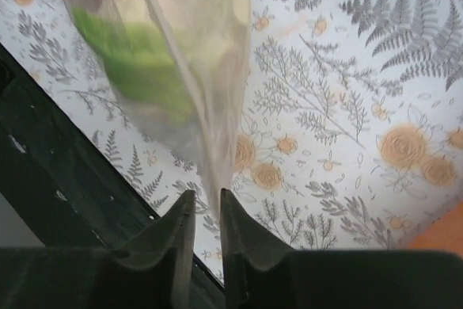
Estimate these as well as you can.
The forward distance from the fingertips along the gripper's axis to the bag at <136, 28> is 0.06 m.
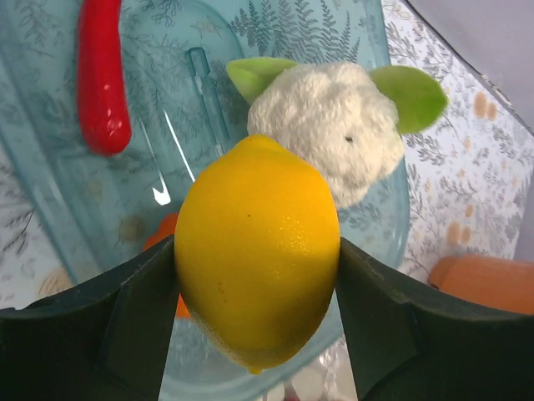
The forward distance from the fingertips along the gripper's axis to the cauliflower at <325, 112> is 0.10 m.
